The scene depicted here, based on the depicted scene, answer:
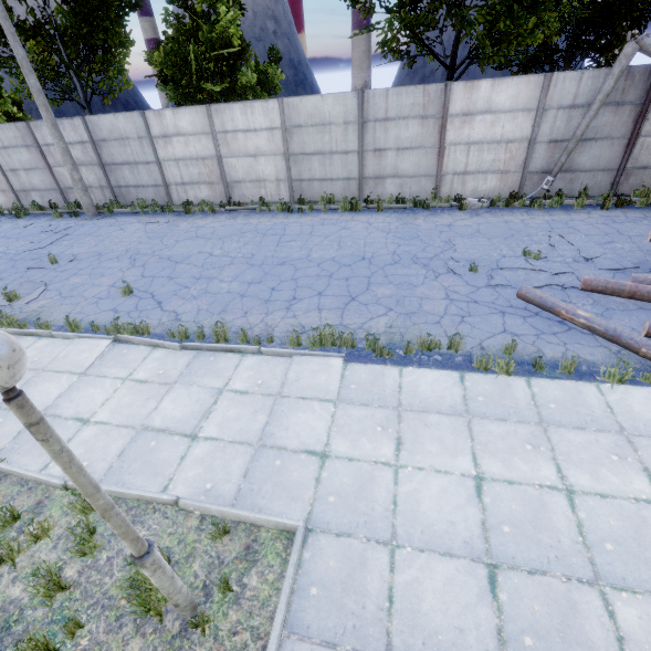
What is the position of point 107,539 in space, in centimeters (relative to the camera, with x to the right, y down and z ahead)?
(-263, 259, 412)

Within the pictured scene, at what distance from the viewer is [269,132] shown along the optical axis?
13708mm

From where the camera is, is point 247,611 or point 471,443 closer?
point 247,611

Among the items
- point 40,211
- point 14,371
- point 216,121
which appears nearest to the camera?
point 14,371

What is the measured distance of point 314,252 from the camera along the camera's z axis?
1072 cm

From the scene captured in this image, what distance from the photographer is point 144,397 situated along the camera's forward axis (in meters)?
6.08

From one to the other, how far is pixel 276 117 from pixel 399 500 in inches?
539

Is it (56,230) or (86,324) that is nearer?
(86,324)

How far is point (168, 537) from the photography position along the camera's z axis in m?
4.10

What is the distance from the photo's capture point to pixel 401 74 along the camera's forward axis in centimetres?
7638

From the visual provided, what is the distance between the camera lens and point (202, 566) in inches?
151

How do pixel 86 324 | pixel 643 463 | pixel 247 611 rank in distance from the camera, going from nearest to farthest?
pixel 247 611 < pixel 643 463 < pixel 86 324

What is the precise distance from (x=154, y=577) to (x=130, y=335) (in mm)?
5832

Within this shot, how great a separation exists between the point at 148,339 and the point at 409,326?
542cm

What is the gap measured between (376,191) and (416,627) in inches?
538

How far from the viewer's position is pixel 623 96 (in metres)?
11.3

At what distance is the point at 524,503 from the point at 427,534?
4.12 feet

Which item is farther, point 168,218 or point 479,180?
point 168,218

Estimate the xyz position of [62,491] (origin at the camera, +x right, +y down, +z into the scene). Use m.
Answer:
(-3.61, 2.28, 4.68)

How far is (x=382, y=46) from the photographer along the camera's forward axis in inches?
551

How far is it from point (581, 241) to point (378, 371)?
25.4 feet

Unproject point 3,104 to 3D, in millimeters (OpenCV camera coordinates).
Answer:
(-19373, -13266, 21035)

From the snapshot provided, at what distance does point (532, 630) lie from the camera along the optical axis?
326 centimetres
